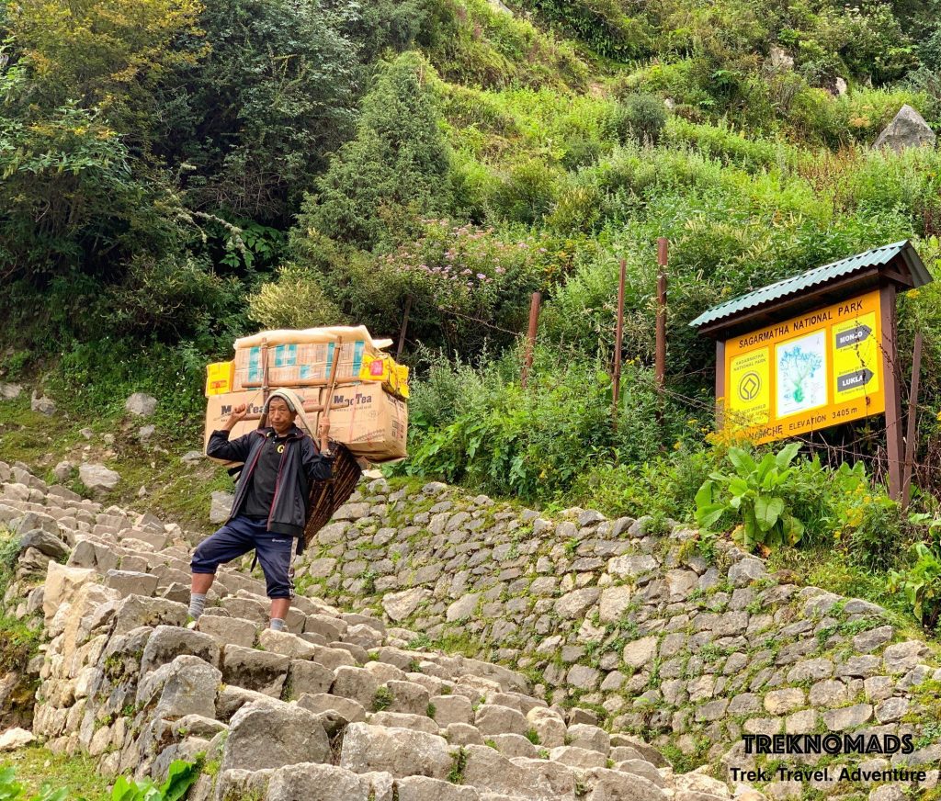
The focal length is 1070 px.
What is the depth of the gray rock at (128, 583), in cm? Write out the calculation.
Edges: (104, 580), (157, 585)
Physical size ≈ 37.1 cm
Size in pixels = √((157 - 104)² + (585 - 580)²) = 53 px
Distance from the camera = focal length × physical size / size in pixels = 1070 × 37.1 / 53 = 749.0 cm
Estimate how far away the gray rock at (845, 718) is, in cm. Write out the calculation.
Edges: (824, 722), (872, 711)
Physical size ≈ 35.6 cm
Size in pixels = √((872 - 824)² + (722 - 711)²) = 49 px
Distance from the camera = focal length × physical size / size in pixels = 1070 × 35.6 / 49 = 777.4 cm
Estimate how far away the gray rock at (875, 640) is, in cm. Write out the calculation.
Edges: (852, 646), (893, 633)
Physical size ≈ 31.2 cm
Size in pixels = √((893 - 852)² + (646 - 633)²) = 43 px
Distance from the camera = focal length × physical size / size in pixels = 1070 × 31.2 / 43 = 776.4 cm
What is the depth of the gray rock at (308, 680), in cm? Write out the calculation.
Edges: (284, 683), (333, 683)
Physical size ≈ 28.7 cm
Size in pixels = 333 - 284 = 49 px
Distance from the camera = focal length × physical size / size in pixels = 1070 × 28.7 / 49 = 626.7 cm
